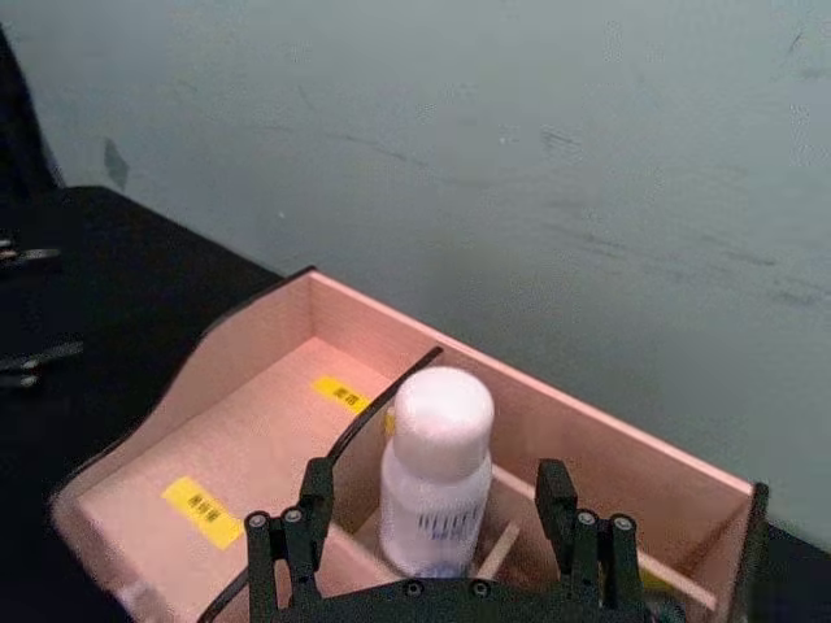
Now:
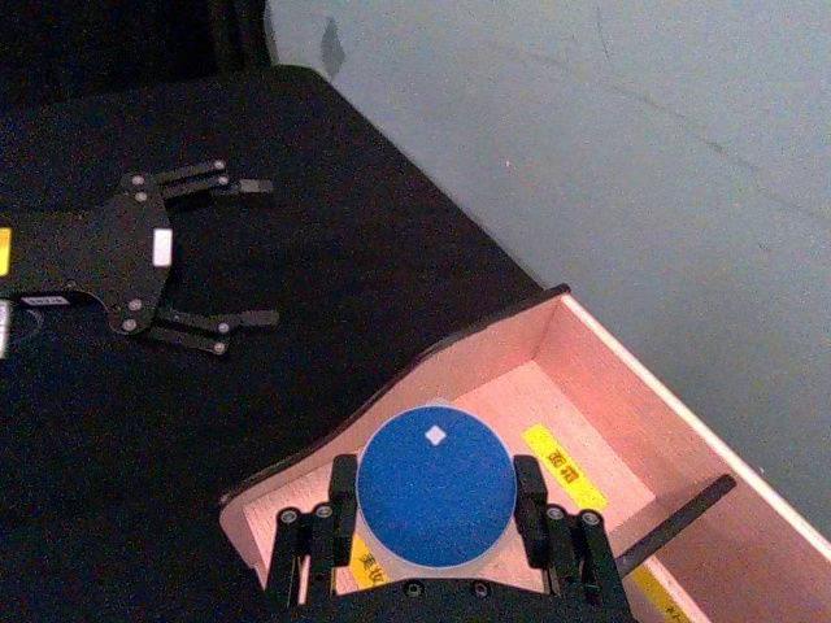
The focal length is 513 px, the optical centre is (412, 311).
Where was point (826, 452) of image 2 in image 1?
[541, 344]
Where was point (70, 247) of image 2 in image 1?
out of view
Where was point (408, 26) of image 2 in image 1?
[172, 128]
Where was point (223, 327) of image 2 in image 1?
[30, 363]
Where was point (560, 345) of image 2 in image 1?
[323, 313]
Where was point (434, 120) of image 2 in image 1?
[216, 198]
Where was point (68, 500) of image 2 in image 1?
out of view
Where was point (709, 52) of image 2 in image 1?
[370, 97]
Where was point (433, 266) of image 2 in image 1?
hidden
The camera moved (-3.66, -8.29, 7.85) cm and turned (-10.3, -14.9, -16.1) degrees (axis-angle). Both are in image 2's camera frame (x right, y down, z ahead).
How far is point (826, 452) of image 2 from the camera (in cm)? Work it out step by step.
Same point in image 1: (541, 344)
Lens distortion: small
Without the rotation = (541, 344) rotated by (10.3, 14.9, 16.1) degrees = (692, 309)
Shift in y = 309 - 452 = -143 px
Pixels from centre = 309 - 311 = -2 px
Depth = (focal length × move down - pixels from centre × move ahead) / shift = (513 × (-8.29) - (-2) × 7.85) / (-143) = (-4252.77 - (-15.7)) / (-143) = -4237.07 / (-143) = 29.6 cm
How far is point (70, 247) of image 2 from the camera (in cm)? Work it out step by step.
Same point in image 1: out of view, so can't triangulate
Depth by eye ≈ 24.3 cm
